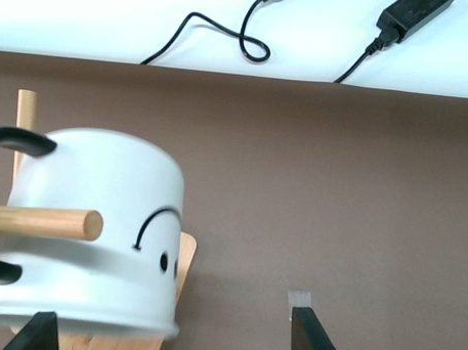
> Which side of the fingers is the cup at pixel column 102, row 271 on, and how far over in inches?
Left by 1 in
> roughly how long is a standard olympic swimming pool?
50 metres
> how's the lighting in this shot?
it's bright at the top, with the white area looking washed out.
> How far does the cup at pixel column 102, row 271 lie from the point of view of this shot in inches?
6 in
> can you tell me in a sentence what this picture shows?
a white mug with a simple face drawn on it sits by a wooden rack with pegs on a brown surface, with black cables on a white area at the top and dark gripper tips at the bottom.
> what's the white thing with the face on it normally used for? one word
drinking
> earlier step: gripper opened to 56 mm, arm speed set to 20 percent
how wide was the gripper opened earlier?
56 mm
